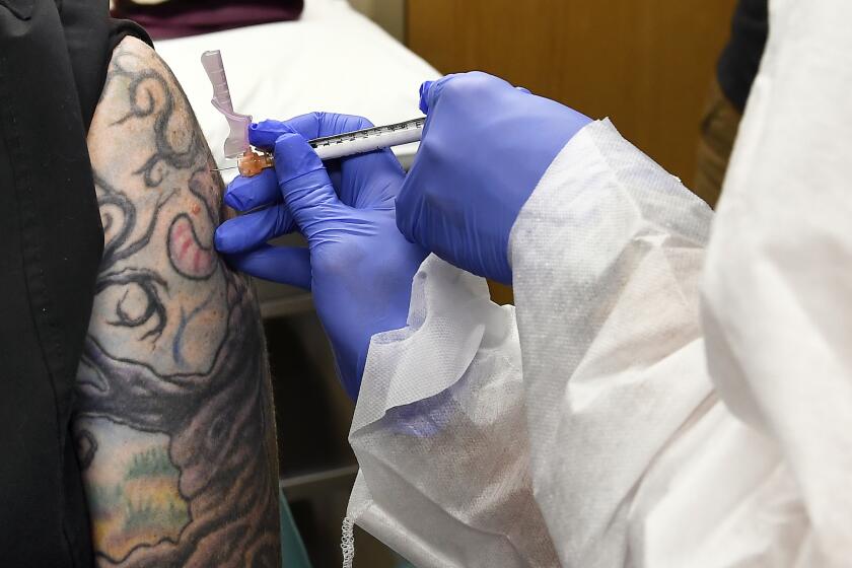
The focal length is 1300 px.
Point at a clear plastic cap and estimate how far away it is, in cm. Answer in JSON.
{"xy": [226, 104], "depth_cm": 63.0}
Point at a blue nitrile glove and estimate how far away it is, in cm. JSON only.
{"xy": [333, 232], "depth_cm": 62.8}
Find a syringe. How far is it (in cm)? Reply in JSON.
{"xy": [346, 143], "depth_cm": 65.0}
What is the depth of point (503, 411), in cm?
56.5
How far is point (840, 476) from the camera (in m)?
0.40
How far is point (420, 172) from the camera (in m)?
0.59
